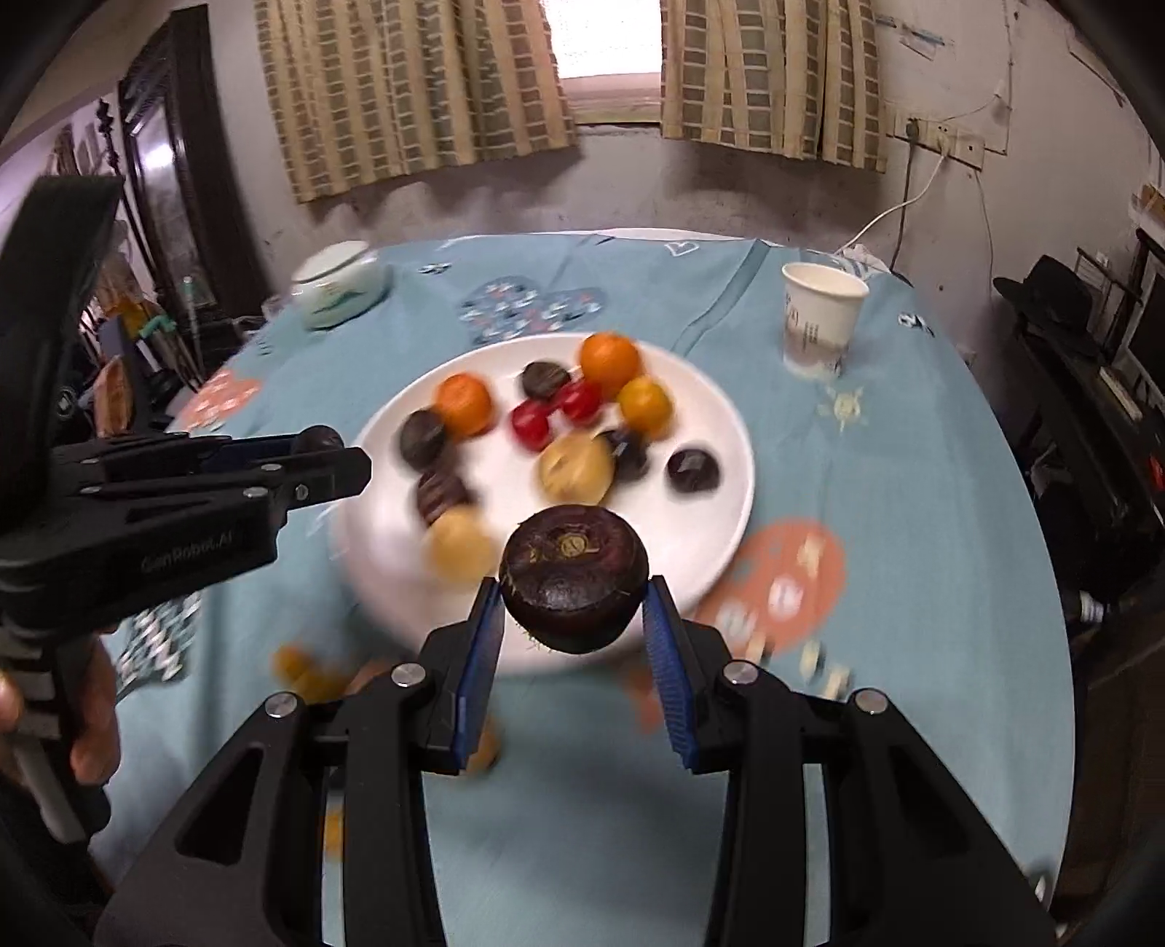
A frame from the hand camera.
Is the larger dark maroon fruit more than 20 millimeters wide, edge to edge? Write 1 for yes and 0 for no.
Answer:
1
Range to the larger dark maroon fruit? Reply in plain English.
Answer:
The larger dark maroon fruit is at a depth of 110 millimeters.
